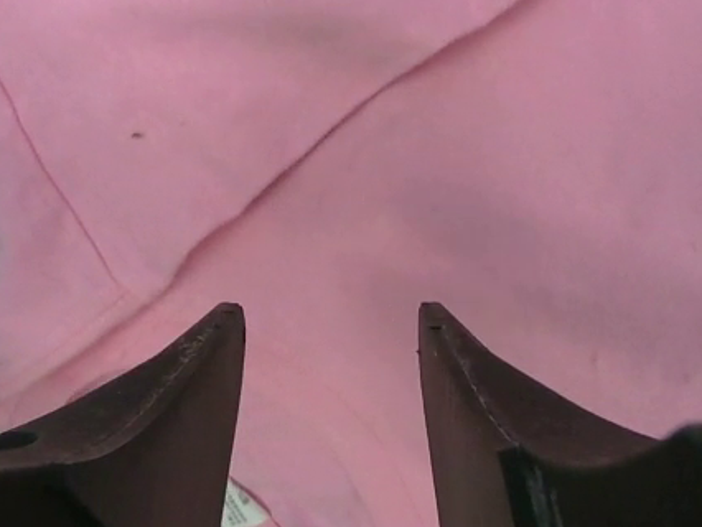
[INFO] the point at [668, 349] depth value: 7 inches.
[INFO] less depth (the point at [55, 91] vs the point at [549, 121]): The point at [549, 121].
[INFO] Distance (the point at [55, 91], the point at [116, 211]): 2 inches.
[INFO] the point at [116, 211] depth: 9 inches.
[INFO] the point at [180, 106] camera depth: 8 inches.
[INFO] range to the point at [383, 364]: 8 inches.
